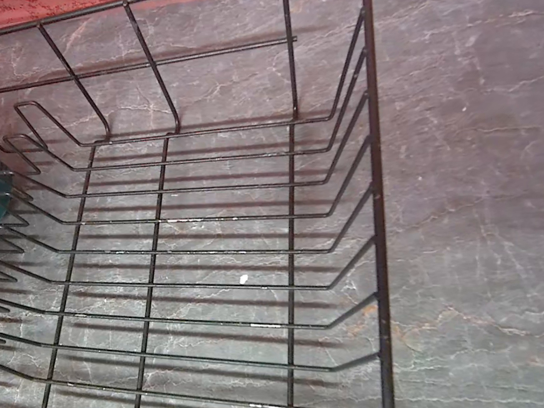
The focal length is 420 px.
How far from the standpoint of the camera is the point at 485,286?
0.31 meters

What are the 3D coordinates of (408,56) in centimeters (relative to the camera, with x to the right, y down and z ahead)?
(10.7, -11.2, 39.1)

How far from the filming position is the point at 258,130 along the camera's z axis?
386mm

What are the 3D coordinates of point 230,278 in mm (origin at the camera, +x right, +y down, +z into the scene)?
(-35, 57, 338)

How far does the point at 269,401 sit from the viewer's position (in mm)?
300

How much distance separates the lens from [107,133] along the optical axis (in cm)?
40.8

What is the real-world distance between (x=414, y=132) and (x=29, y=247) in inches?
14.05

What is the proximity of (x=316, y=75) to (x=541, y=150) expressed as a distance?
17.4cm

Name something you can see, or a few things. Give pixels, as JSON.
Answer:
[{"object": "dish rack", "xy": [379, 263]}]

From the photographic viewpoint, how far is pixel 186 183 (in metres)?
0.38

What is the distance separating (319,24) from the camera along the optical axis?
0.42 metres

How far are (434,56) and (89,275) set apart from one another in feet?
1.12

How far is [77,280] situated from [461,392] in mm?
305

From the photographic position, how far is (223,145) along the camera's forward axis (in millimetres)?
386

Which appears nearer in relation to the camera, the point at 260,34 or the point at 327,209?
the point at 327,209

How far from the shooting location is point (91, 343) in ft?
1.08

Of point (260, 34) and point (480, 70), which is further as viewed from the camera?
point (260, 34)

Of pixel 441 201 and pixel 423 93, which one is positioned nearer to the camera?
pixel 441 201
